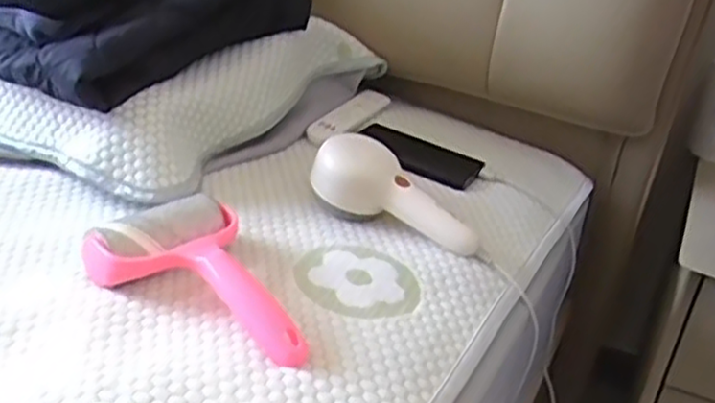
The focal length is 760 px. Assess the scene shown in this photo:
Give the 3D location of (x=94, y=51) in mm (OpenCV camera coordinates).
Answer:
(-233, -133, 680)

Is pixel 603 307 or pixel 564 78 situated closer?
pixel 564 78

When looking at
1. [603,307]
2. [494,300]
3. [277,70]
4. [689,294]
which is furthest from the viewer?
[603,307]

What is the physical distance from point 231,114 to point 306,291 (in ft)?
0.872

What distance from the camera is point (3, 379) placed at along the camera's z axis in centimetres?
48.7

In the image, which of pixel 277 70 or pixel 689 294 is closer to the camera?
pixel 689 294

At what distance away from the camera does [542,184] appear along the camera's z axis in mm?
862

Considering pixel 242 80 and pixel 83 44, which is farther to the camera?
pixel 242 80

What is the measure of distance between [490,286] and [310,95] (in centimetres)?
37.5

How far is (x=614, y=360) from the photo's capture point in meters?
1.228

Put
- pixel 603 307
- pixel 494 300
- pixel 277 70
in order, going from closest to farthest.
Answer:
pixel 494 300 → pixel 277 70 → pixel 603 307

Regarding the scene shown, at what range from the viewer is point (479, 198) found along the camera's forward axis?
793 millimetres

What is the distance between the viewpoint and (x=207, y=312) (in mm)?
566

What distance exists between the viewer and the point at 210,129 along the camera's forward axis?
0.781m

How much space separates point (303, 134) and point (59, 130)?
10.37 inches

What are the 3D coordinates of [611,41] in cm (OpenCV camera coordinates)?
(30.7, -19.2, 89.7)

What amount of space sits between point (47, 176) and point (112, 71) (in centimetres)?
12.9

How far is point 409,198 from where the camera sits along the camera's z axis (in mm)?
693

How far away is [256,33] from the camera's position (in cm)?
85.0

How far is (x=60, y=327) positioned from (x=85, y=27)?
0.304 m

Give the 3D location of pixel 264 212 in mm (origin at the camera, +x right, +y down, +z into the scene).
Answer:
(-88, 10, 716)

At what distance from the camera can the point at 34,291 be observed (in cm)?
57.8

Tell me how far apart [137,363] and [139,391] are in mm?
32
